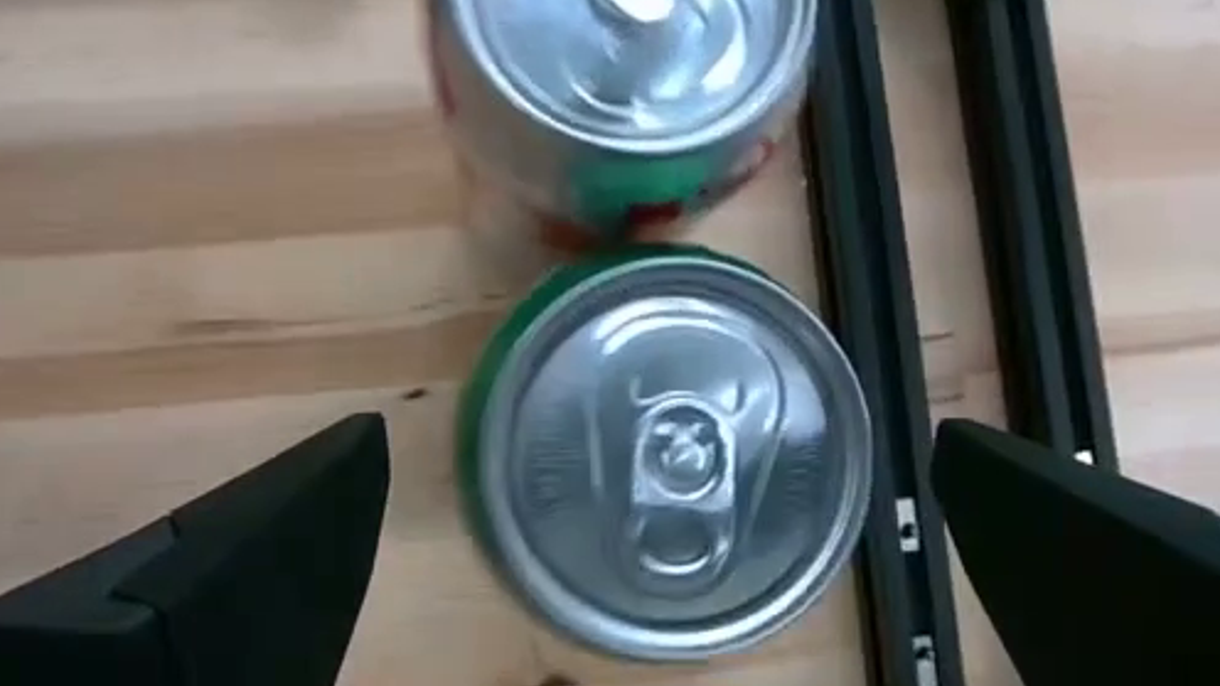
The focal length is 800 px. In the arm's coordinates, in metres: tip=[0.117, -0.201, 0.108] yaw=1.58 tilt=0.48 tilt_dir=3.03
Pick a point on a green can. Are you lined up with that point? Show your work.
Green can: at (665, 458)
Spot straight below the gripper: (682, 444)
Error right in the picture ≈ -0.003 m
Error up in the picture ≈ -0.002 m
Picture right, in the arm's axes = (cos(yaw), sin(yaw)) = (cos(1.58), sin(1.58)) = (-0.009, 1.000)
Picture up, in the arm's axes = (-sin(yaw), cos(yaw)) = (-1.000, -0.009)
Move = error right · picture right + error up · picture up = -0.003 · (-0.009, 1.000) + (-0.002) · (-1.000, -0.009) = (0.002, -0.003) m
New position = tip + move = (0.117, -0.201) + (0.002, -0.003) = (0.119, -0.204) m
Length of the move = √(0.002² + (-0.003)²) = 0.004 m
Lined up (within 0.02 m)? 0.004 < 0.02, so yes
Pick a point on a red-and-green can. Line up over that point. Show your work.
Red-and-green can: at (628, 15)
Spot straight below the gripper: (682, 444)
Error right in the picture ≈ -0.007 m
Error up in the picture ≈ 0.060 m
Picture right, in the arm's axes = (cos(yaw), sin(yaw)) = (cos(1.58), sin(1.58)) = (-0.009, 1.000)
Picture up, in the arm's axes = (-sin(yaw), cos(yaw)) = (-1.000, -0.009)
Move = error right · picture right + error up · picture up = -0.007 · (-0.009, 1.000) + 0.060 · (-1.000, -0.009) = (-0.060, -0.008) m
New position = tip + move = (0.117, -0.201) + (-0.060, -0.008) = (0.057, -0.209) m
Length of the move = √((-0.060)² + (-0.008)²) = 0.061 m
Already lined up (within 0.02 m)? 0.061 ≥ 0.02, so no
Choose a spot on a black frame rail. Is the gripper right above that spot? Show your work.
Black frame rail: at (911, 362)
Spot straight below the gripper: (682, 444)
Error right in the picture ≈ 0.083 m
Error up in the picture ≈ 0.016 m
Picture right, in the arm's axes = (cos(yaw), sin(yaw)) = (cos(1.58), sin(1.58)) = (-0.009, 1.000)
Picture up, in the arm's axes = (-sin(yaw), cos(yaw)) = (-1.000, -0.009)
Move = error right · picture right + error up · picture up = 0.083 · (-0.009, 1.000) + 0.016 · (-1.000, -0.009) = (-0.017, 0.083) m
New position = tip + move = (0.117, -0.201) + (-0.017, 0.083) = (0.100, -0.118) m
Length of the move = √((-0.017)² + 0.083²) = 0.085 m
Lined up (within 0.02 m)? 0.085 ≥ 0.02, so no
